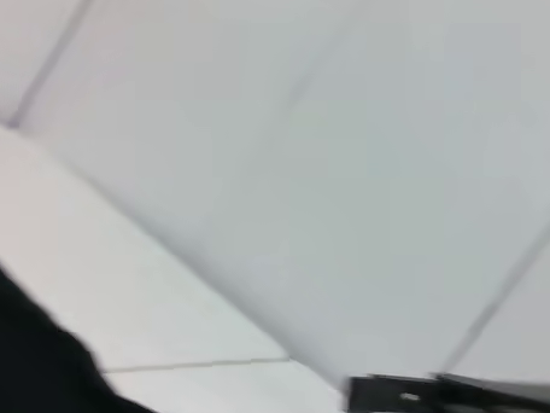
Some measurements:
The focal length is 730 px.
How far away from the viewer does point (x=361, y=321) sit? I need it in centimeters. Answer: I'd estimate 90.2 centimeters.
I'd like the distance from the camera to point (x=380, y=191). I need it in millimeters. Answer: About 913 millimeters.
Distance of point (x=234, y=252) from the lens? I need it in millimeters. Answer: I'd estimate 990 millimeters.
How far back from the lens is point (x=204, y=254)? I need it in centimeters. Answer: Estimated at 101.0 centimeters.
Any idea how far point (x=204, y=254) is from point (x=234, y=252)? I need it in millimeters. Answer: It comes to 47 millimeters.
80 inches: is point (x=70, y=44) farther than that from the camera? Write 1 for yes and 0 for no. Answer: 0
